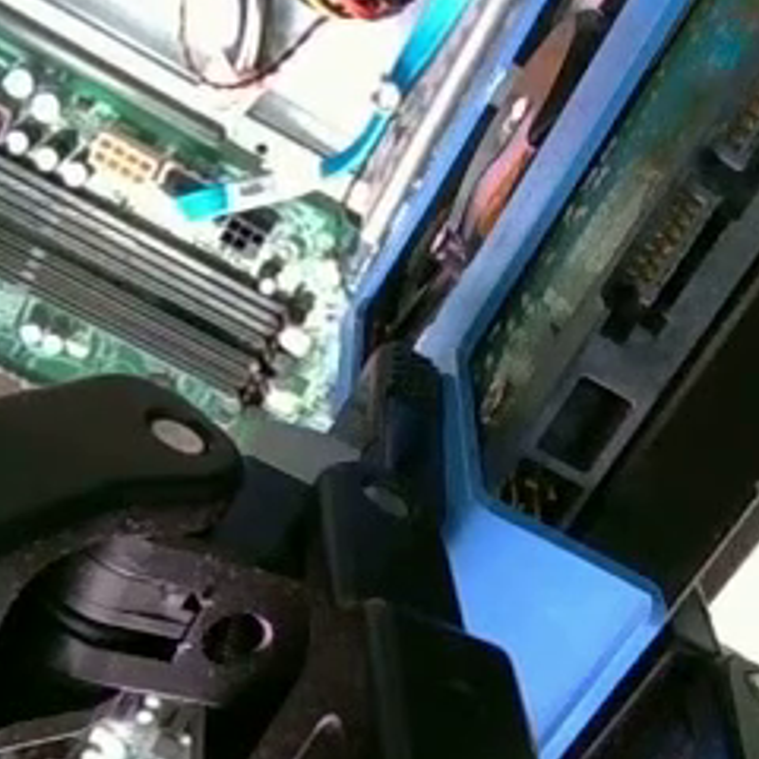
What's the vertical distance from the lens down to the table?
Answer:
approx. 15.9 inches
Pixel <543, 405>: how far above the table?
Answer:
approx. 10.7 inches
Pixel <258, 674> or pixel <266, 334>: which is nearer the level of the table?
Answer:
pixel <266, 334>
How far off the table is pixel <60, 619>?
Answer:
approx. 12.4 inches
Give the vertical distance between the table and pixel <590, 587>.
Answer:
approx. 11.4 inches
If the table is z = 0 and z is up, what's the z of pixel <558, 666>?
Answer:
approx. 11.4 inches
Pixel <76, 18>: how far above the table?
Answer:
approx. 0.0 inches
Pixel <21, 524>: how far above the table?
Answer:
approx. 12.8 inches
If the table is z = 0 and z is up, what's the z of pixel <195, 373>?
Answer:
approx. 0.7 inches
